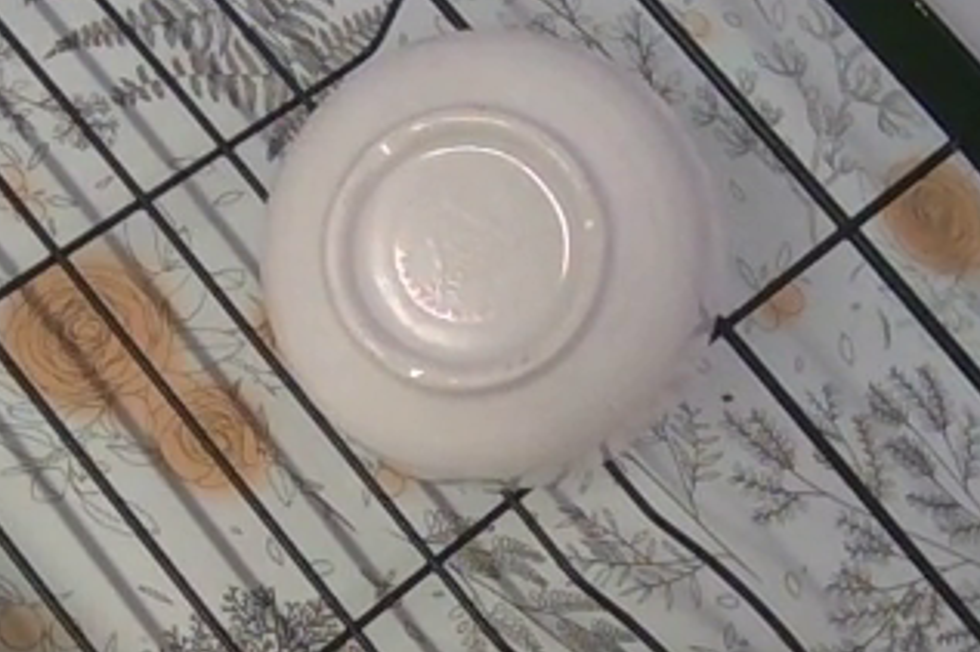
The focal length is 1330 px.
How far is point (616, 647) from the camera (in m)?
0.352
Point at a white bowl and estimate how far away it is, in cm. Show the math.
Location: (493, 267)
Opposite edges: (267, 254), (724, 254)
Size in pixels = 724 - 267 = 457 px
Real size: about 10.0 cm
Depth = focal length * real size / size in pixels = 1330 * 10.0 / 457 = 29.1 cm
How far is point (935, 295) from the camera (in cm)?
40.8
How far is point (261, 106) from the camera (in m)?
0.376
